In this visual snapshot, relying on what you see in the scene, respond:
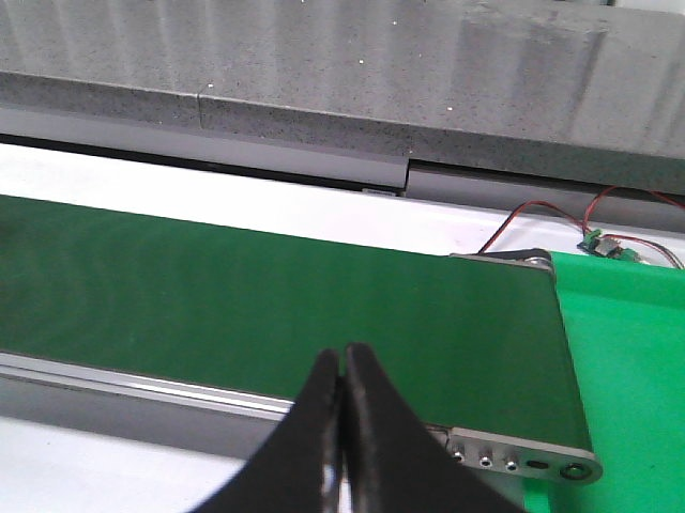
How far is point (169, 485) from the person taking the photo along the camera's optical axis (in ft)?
1.066

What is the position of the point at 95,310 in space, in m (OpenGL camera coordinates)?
(-0.156, -0.043, -0.341)

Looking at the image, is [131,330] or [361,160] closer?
[131,330]

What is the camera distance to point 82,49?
636mm

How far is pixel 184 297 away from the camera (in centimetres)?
35.5

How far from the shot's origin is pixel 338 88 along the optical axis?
1.935ft

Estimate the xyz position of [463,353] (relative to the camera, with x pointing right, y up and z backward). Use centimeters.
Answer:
(7.8, -6.8, -33.0)

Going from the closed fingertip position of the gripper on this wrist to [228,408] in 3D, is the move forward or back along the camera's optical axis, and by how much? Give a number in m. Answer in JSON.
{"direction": "forward", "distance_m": 0.189}

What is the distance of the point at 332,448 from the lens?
78 mm

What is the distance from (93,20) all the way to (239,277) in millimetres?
552

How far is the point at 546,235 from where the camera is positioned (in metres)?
0.545

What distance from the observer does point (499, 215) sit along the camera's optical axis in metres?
0.573

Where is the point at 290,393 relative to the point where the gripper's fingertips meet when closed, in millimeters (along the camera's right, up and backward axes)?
(-31, -53, -183)

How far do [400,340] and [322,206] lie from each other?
260 millimetres

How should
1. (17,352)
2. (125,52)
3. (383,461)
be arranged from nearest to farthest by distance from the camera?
(383,461) < (17,352) < (125,52)

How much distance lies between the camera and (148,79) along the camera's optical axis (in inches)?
22.64

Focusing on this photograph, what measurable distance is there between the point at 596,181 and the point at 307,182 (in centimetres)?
30.4

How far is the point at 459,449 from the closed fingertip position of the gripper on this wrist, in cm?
19.9

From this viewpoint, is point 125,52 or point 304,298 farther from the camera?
point 125,52

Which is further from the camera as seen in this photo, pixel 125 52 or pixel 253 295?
pixel 125 52

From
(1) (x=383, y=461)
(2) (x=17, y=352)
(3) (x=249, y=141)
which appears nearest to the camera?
(1) (x=383, y=461)

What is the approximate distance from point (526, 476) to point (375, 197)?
35.4 centimetres

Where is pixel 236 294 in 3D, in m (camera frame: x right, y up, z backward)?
(-0.070, -0.034, -0.359)

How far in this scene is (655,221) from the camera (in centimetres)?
56.3

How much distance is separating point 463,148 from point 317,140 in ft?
0.495

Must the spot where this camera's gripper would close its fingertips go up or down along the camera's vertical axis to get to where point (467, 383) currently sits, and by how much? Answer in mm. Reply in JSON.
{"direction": "down", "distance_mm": 50}

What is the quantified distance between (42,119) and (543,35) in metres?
0.698
